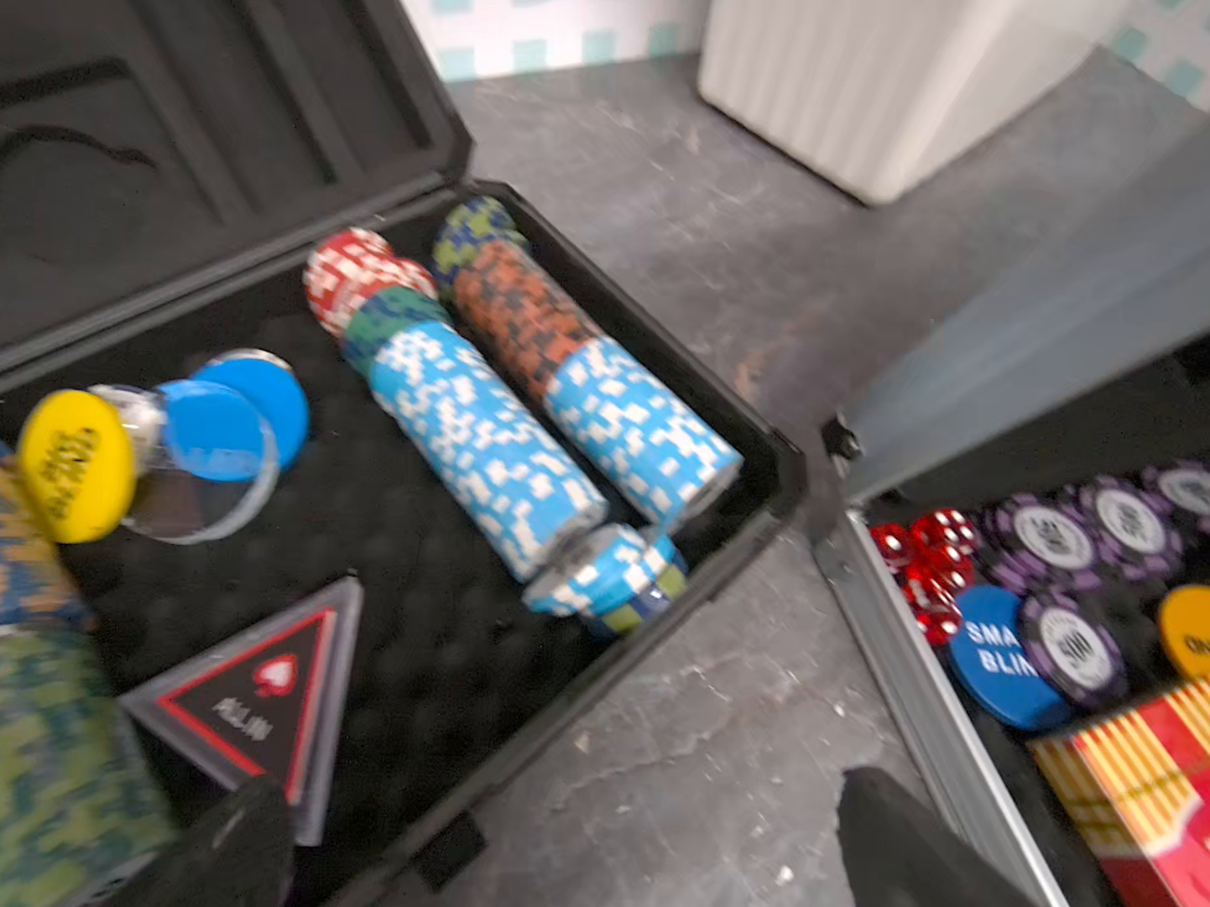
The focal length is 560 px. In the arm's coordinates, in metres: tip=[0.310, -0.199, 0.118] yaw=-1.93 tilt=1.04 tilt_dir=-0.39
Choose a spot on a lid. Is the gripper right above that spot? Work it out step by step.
Lid: at (20, 169)
Going straight down, the gripper lands at: (544, 839)
Error right in the image ≈ -0.209 m
Error up in the image ≈ 0.208 m
Image right, in the arm's axes = (cos(yaw), sin(yaw)) = (cos(-1.93), sin(-1.93)) = (-0.352, -0.936)
Image up, in the arm's axes = (-sin(yaw), cos(yaw)) = (0.936, -0.352)
Move = error right · image right + error up · image up = -0.209 · (-0.352, -0.936) + 0.208 · (0.936, -0.352) = (0.268, 0.122) m
Target = tip + move = (0.310, -0.199) + (0.268, 0.122) = (0.578, -0.077) m
Length of the move = √(0.268² + 0.122²) = 0.294 m
Lined up (within 0.02 m)? 0.294 ≥ 0.02, so no
